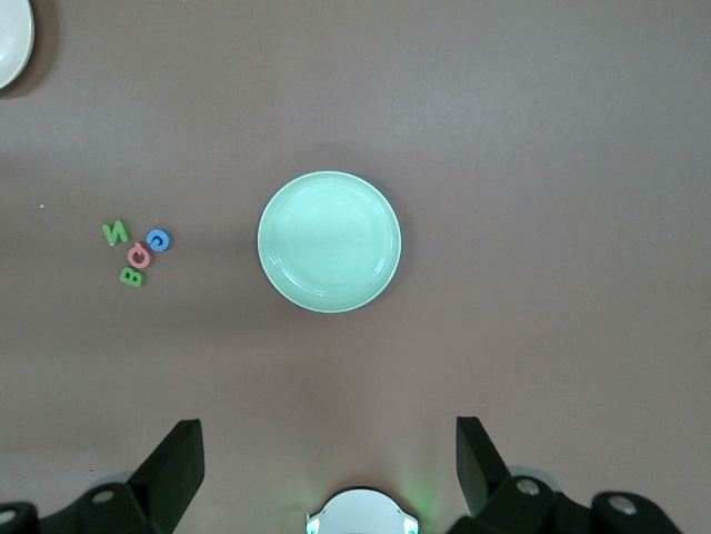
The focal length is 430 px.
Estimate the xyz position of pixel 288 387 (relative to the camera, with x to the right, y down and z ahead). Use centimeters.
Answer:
(-10.9, 18.6, 67.4)

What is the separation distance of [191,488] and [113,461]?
72.6 cm

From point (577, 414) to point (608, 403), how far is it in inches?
1.97

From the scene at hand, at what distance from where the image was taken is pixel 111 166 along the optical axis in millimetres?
604

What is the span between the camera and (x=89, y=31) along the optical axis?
1.849 feet

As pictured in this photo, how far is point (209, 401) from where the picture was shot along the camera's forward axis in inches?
26.93

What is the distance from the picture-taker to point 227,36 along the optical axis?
560 millimetres

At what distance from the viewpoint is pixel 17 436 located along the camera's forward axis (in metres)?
0.713

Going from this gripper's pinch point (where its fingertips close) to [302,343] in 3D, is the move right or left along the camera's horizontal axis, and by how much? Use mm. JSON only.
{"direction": "left", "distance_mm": 73}

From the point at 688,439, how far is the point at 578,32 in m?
0.634

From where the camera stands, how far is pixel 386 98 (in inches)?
22.51

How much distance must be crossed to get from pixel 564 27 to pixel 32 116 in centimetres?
72.4

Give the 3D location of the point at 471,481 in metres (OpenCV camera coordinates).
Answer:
(0.035, 0.065, 0.131)

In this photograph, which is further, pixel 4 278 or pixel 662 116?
pixel 4 278

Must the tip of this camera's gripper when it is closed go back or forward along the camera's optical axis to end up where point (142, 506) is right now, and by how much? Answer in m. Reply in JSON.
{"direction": "back", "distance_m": 0.054}

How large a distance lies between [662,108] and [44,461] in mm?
1088

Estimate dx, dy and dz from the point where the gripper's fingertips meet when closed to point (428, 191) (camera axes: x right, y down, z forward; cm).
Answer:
(10.9, -16.7, 43.5)

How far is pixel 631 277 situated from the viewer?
0.616 m

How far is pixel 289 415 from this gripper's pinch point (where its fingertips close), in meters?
0.559

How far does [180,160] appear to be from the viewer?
599 mm

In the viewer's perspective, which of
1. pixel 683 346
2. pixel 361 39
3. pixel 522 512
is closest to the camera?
pixel 522 512

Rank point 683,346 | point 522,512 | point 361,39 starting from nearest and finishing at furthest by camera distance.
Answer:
1. point 522,512
2. point 361,39
3. point 683,346

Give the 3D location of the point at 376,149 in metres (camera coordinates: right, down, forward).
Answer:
(0.025, -0.163, 0.588)

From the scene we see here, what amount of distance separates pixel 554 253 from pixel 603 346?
16.8cm

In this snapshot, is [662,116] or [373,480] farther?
[373,480]

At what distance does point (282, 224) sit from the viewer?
61.1 centimetres

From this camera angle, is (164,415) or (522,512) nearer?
(522,512)
